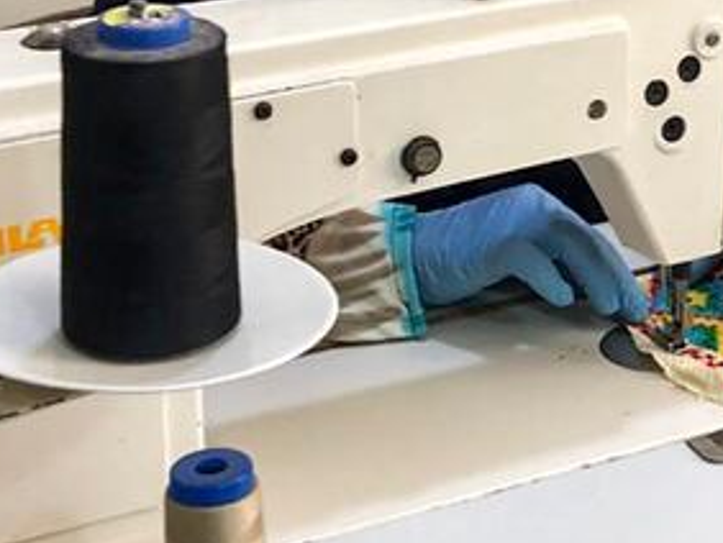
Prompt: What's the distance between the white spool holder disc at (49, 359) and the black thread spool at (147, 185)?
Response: Approximately 7.9 centimetres

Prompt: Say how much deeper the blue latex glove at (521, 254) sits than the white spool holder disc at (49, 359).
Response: Approximately 36.3 centimetres

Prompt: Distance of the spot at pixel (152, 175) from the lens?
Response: Approximately 94.0 centimetres

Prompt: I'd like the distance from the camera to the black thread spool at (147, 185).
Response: Approximately 93.9 centimetres

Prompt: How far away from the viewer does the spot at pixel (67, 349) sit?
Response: Approximately 94.6 centimetres

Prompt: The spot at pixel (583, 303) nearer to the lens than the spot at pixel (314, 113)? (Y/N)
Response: N

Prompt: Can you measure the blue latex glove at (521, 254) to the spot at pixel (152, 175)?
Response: Approximately 39.0 centimetres

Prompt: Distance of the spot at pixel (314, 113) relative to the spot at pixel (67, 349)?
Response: Approximately 20.1 centimetres

